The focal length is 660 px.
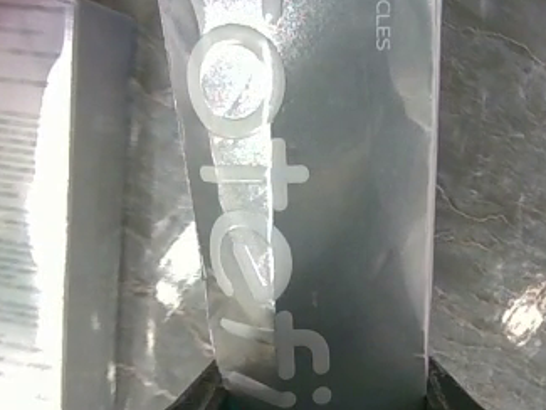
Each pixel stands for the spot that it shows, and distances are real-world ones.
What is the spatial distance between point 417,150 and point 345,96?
1.4 centimetres

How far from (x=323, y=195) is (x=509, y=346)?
14.3 cm

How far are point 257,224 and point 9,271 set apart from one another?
5.47 inches

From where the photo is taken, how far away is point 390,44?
0.313 feet

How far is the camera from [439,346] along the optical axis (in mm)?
220

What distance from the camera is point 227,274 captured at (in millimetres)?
107

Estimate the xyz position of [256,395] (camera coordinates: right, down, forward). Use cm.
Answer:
(-0.3, 3.3, 11.0)

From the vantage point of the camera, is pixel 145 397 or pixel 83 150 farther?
pixel 145 397

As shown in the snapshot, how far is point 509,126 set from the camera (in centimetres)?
20.8

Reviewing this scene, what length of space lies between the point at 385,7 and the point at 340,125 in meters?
0.017

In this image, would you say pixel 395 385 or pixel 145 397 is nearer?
pixel 395 385

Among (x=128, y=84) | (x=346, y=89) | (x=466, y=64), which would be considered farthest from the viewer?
(x=128, y=84)

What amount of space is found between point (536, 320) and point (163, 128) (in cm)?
14.4

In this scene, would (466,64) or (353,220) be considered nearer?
(353,220)

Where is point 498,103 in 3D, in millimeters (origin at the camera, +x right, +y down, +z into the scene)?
(72, -32, 209)

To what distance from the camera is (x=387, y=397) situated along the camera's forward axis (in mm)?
107

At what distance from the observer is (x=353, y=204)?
0.330 ft

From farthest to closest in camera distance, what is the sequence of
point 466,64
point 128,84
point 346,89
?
point 128,84 > point 466,64 > point 346,89

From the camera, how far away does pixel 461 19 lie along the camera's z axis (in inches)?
8.25

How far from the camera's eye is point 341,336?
0.346ft

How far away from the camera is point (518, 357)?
21.3 centimetres

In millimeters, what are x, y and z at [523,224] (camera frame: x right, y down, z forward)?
(82, 6, 210)
